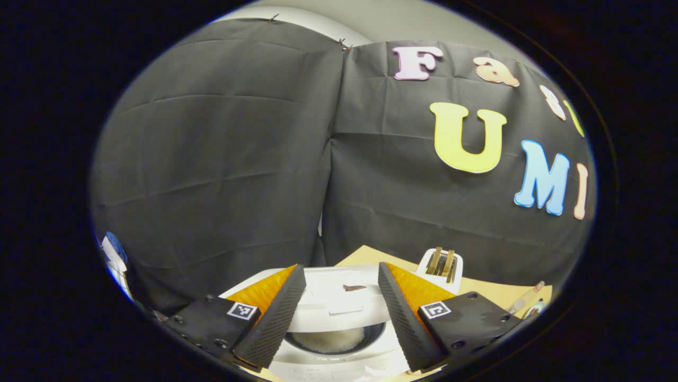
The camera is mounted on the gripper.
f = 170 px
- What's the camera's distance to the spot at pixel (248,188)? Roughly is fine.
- roughly 0.54 m
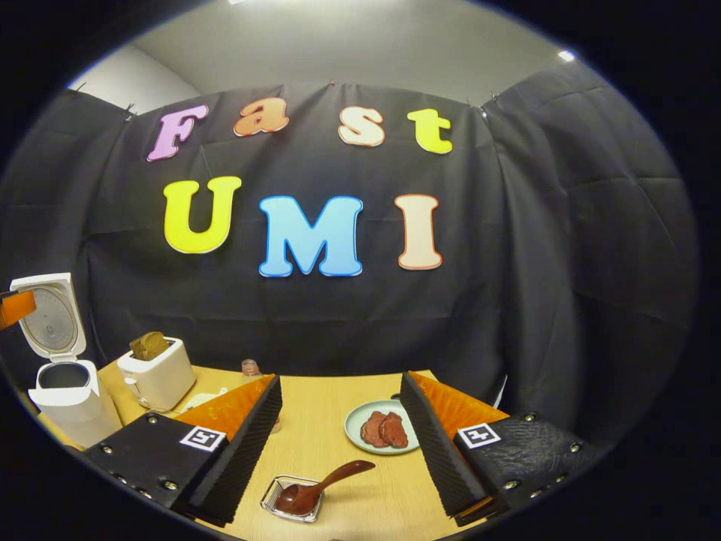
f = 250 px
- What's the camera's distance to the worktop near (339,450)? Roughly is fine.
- roughly 0.34 m
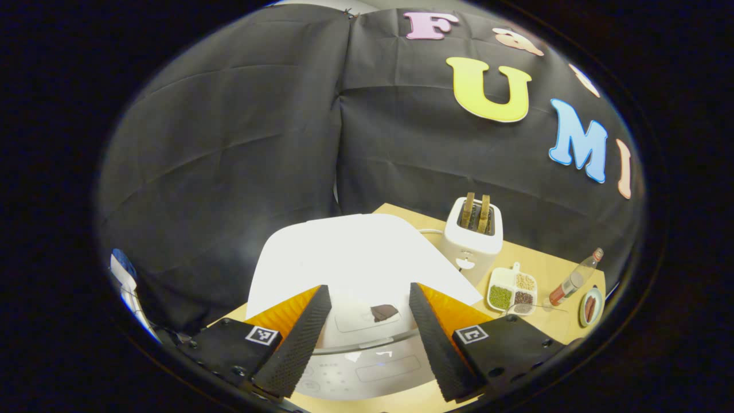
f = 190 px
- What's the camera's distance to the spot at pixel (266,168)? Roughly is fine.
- roughly 0.51 m
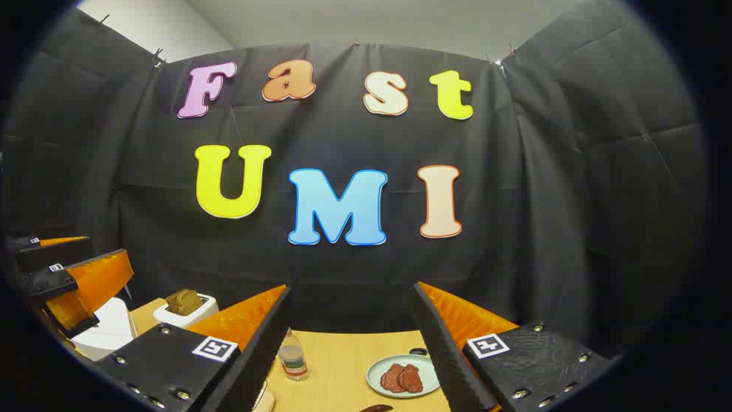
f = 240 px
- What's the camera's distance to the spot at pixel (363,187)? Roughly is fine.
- roughly 0.81 m
